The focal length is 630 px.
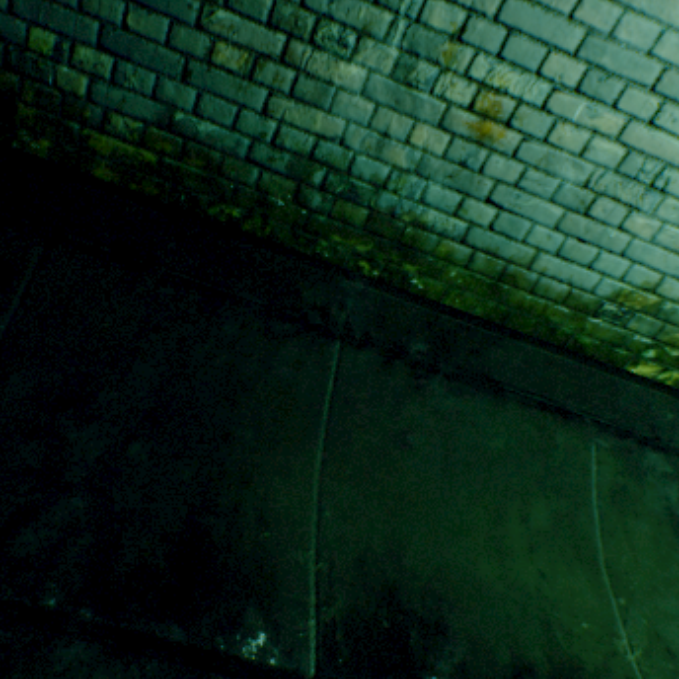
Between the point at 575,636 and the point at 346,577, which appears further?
the point at 575,636

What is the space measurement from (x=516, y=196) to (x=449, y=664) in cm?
173

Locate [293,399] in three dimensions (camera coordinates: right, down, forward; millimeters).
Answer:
(-199, 245, 2491)

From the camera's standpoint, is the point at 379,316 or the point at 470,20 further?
the point at 379,316

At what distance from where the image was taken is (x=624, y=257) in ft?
9.19

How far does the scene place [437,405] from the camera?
2.75 meters

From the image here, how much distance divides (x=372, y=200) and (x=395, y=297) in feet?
1.35

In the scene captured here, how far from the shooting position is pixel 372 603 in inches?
81.4

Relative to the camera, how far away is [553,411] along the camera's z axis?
3.00m

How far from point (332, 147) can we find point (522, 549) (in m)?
1.72

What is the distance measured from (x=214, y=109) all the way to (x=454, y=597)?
196 cm

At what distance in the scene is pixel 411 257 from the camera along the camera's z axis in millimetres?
2731

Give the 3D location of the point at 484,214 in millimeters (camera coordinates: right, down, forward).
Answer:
(553, -489, 2652)

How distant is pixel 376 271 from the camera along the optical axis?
276 cm

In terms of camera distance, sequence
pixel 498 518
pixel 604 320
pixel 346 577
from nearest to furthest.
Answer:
pixel 346 577, pixel 498 518, pixel 604 320

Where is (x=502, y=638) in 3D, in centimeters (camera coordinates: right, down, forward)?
(54, 103, 220)

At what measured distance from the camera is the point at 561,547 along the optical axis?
2648 millimetres

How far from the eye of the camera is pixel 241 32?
2226 millimetres

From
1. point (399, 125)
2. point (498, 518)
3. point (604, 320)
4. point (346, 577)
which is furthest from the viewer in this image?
point (604, 320)

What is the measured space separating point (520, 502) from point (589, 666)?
63cm

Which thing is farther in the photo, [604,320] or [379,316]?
[604,320]

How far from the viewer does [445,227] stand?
2.67 metres

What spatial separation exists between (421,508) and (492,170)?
4.34 feet
